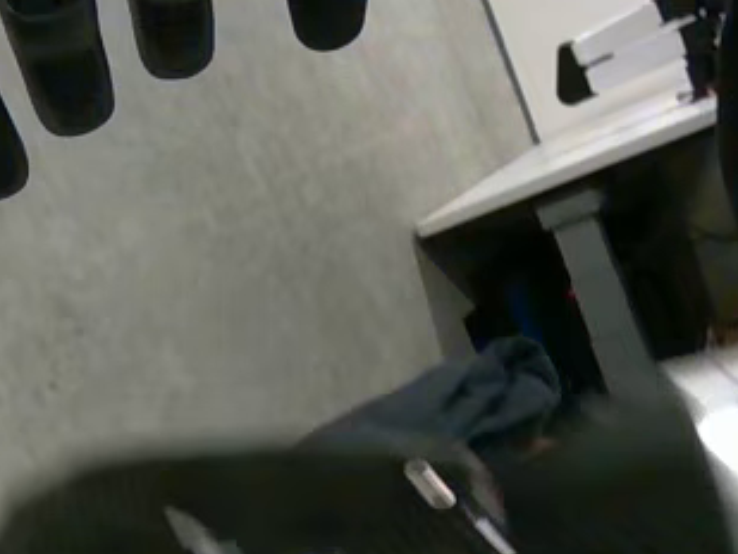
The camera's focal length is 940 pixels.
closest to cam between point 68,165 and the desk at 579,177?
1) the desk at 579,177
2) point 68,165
2
